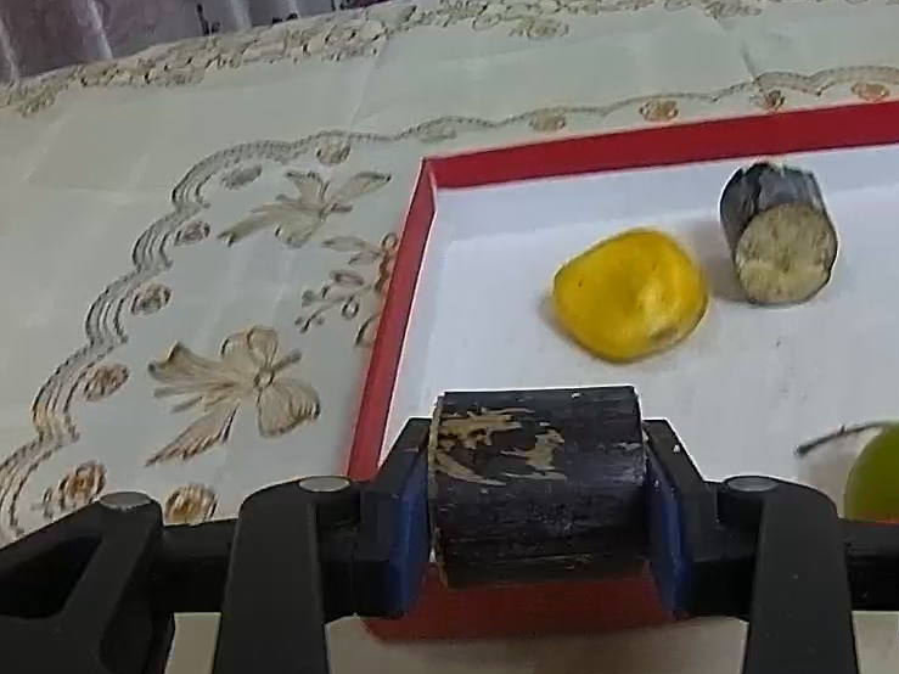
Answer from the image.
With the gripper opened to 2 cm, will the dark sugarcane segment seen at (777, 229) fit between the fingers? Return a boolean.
False

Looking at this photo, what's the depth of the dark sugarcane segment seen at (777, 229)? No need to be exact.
28 cm from the camera.

